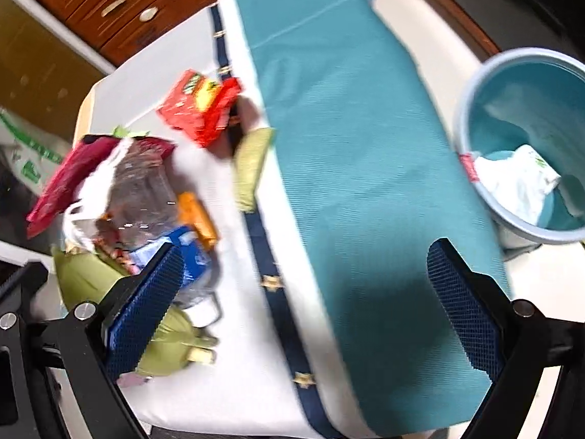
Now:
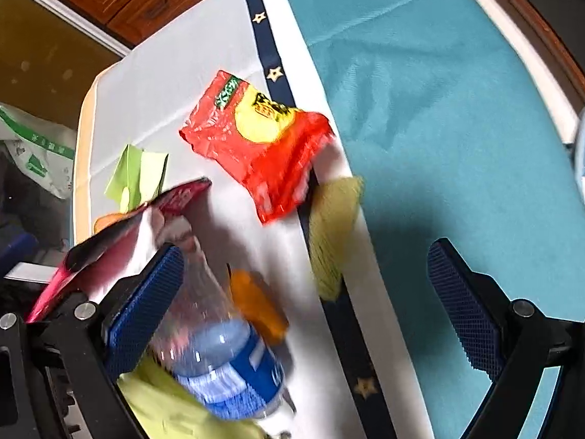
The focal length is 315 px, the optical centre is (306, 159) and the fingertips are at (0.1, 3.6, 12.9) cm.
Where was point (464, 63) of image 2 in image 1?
[350, 50]
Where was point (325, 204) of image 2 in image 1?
[247, 145]
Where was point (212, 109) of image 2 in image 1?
[180, 95]
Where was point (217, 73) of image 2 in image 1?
[185, 72]
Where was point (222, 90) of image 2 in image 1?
[188, 82]
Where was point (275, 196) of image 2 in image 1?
[208, 136]
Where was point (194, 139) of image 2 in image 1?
[166, 115]
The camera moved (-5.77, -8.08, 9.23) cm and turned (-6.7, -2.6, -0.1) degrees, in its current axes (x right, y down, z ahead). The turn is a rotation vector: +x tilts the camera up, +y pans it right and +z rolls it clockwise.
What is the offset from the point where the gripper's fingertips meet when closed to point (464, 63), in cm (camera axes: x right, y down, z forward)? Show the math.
In image 1: (350, 50)
Lens distortion: too large to triangulate
Depth ≈ 20.9 cm
Right of the camera ≈ 11.9 cm
Down from the camera ≈ -7.3 cm
Offset = (right, down, depth) − fingertips = (11.9, -7.3, 20.9) − (0.1, 3.6, 12.9) = (11.8, -10.9, 8.0) cm
Between the fingers? no
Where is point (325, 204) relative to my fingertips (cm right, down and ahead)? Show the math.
In image 1: (247, 145)
Lens distortion: small
Without the rotation = (247, 145) rotated by (6.7, 2.6, 0.1) degrees = (261, 108)
Shift in y = 108 − 204 = -96 px
Pixels from centre = 108 − 159 = -51 px
Depth = (focal length × move down − pixels from centre × move ahead) / shift = (315 × (-8.08) − (-51) × 9.23) / (-96) = (-2545.2 − (-470.73)) / (-96) = -2074.47 / (-96) = 21.6 cm
Right of the camera = (x − centre x) × depth / focal length = (325 − 306) × 21.6 / 315 = 1.3 cm
Down from the camera = (y − centre y) × depth / focal length = (204 − 159) × 21.6 / 315 = 3.1 cm
Offset = (right, down, depth) − fingertips = (1.3, 3.1, 21.6) − (0.1, 3.6, 12.9) = (1.2, -0.5, 8.7) cm
Between the fingers? no
